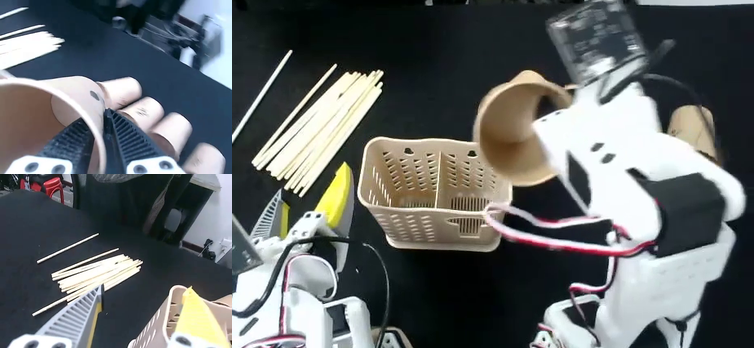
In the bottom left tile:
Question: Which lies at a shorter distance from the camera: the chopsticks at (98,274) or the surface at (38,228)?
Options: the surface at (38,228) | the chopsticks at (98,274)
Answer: the chopsticks at (98,274)

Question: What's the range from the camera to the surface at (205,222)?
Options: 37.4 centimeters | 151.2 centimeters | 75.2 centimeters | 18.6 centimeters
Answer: 151.2 centimeters

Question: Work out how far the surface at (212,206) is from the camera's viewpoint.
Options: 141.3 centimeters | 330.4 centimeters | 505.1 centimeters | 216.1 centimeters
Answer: 141.3 centimeters

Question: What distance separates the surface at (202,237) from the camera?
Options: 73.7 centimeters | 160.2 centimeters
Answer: 160.2 centimeters

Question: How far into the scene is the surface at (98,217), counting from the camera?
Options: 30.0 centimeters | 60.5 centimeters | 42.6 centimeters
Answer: 60.5 centimeters

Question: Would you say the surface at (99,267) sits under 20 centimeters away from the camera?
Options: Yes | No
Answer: No

